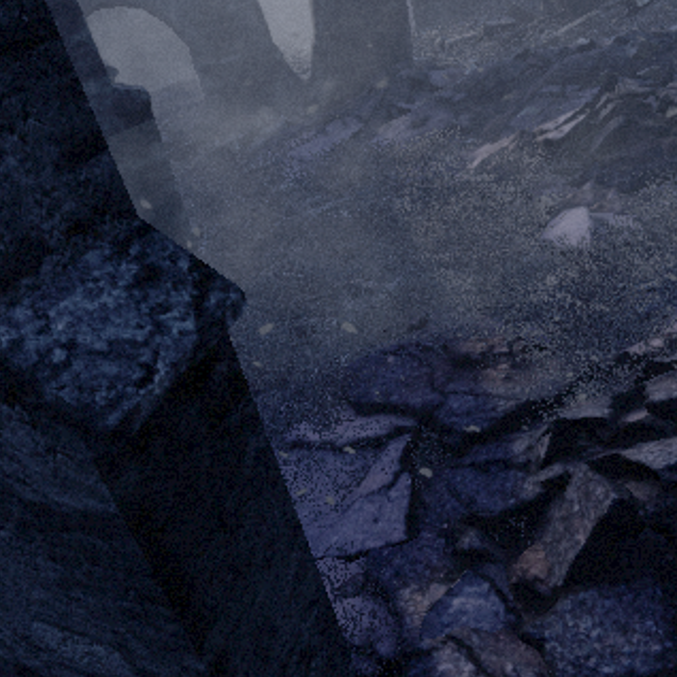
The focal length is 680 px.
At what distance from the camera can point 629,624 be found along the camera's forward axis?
8.69 feet

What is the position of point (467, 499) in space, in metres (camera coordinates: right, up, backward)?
(0.59, -0.78, -3.39)

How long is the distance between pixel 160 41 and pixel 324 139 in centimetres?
1464

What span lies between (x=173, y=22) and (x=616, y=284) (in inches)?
387

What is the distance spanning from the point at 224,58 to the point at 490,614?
38.8ft

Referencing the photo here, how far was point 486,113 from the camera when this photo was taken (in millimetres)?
9475

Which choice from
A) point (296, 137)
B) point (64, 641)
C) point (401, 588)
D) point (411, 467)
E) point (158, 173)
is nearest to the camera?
point (64, 641)

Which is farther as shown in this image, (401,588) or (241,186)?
(241,186)

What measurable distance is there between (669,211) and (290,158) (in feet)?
17.2

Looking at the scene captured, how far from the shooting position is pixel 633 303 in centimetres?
468

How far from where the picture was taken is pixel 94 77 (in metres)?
5.77

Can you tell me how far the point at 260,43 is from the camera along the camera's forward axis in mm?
12555

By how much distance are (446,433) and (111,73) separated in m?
8.18

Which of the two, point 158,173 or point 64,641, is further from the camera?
point 158,173

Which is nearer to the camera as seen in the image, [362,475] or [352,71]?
[362,475]

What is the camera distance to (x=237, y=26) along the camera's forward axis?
1232 centimetres

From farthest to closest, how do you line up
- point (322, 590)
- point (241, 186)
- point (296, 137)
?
point (296, 137) > point (241, 186) > point (322, 590)

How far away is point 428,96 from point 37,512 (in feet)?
32.3

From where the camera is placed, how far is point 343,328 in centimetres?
571

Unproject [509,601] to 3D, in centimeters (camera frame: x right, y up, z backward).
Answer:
(66, -106, -283)

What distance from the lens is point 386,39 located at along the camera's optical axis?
1213 cm

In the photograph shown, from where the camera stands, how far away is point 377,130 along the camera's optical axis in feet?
33.3

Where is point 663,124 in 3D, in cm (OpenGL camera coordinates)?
(283, 190, -686)
